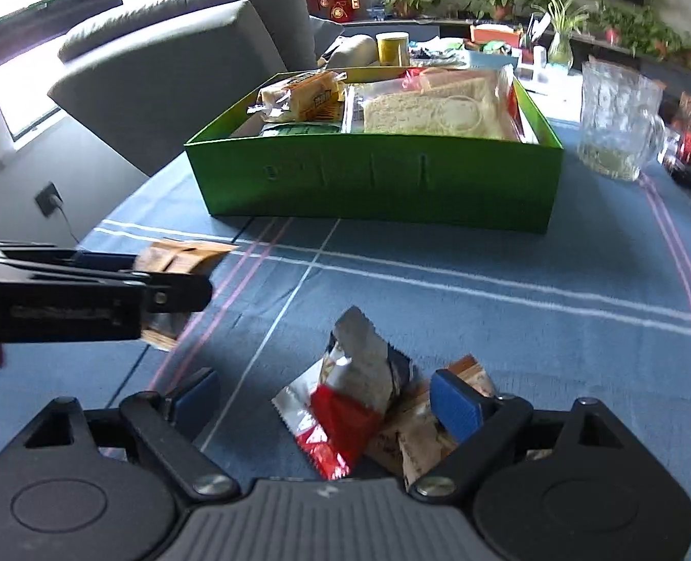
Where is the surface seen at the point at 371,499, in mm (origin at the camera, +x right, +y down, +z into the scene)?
(4, 34, 53)

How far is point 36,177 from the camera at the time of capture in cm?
81.0

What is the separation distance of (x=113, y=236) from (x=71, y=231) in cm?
94.5

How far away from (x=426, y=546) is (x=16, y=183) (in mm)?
1204

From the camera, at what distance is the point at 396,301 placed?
21.1 centimetres

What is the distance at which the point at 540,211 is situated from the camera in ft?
0.736

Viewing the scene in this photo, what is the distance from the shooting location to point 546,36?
94.1 cm

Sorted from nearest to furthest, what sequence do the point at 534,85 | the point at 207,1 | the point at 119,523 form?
the point at 119,523, the point at 207,1, the point at 534,85

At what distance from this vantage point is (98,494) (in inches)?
1.75

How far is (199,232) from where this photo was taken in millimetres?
286

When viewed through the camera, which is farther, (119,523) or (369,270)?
(369,270)

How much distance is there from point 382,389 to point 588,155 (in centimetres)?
31.3

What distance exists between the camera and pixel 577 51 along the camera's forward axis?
164.4 centimetres

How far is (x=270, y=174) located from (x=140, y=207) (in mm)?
166

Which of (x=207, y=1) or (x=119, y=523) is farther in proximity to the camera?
(x=207, y=1)

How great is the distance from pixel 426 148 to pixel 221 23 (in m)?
0.436

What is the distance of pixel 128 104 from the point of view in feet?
2.040

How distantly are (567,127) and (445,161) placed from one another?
27.5cm

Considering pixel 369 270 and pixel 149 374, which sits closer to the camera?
pixel 149 374

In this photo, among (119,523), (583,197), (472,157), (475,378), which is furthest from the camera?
(583,197)

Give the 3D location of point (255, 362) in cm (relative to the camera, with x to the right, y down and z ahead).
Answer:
(-4.7, 4.3, 19.1)

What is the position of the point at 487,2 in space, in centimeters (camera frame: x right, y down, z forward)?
(86.3, -163.3, 168.2)

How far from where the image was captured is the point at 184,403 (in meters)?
0.093
